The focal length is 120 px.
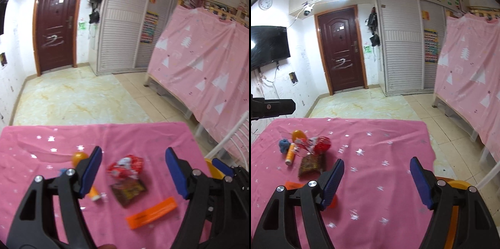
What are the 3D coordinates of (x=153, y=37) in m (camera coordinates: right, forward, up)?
(0.560, 1.867, 1.759)

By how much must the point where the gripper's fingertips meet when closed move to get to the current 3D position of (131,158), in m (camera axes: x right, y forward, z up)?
(0.003, 0.075, -0.030)

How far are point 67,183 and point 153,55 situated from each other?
1896 millimetres

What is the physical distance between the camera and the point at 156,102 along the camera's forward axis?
5.485ft

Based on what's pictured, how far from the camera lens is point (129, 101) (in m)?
1.606

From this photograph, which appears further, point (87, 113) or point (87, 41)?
point (87, 41)

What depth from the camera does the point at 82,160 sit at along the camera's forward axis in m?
0.092

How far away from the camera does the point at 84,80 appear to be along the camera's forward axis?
6.050 ft

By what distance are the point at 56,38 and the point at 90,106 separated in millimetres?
1665

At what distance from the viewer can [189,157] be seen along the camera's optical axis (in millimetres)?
256

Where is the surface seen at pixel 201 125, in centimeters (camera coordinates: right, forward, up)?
(90.2, 117.1, -1.8)

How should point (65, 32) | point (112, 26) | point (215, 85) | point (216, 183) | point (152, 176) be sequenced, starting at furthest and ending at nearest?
point (65, 32)
point (112, 26)
point (215, 85)
point (152, 176)
point (216, 183)

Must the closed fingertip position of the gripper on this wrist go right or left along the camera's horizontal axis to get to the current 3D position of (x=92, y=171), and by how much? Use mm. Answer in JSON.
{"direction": "left", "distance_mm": 36}

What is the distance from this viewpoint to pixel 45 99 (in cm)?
143.2

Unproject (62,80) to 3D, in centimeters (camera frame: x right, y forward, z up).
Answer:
(-112.2, 177.8, 75.8)

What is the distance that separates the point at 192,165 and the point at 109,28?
79.41 inches

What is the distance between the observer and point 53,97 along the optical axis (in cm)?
147.1

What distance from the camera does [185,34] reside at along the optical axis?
3.396 feet

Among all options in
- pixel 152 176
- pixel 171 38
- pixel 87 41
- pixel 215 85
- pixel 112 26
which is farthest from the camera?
pixel 87 41

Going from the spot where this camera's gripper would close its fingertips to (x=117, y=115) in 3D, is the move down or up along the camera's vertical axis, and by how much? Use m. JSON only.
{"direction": "up", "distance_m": 0.145}

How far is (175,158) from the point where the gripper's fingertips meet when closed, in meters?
0.052

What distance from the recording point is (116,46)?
67.49 inches

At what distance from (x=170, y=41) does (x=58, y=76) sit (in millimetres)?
2013

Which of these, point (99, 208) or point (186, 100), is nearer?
point (99, 208)

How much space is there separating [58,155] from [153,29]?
251.7 cm

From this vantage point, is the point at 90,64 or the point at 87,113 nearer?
the point at 87,113

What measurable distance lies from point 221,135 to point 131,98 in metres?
1.299
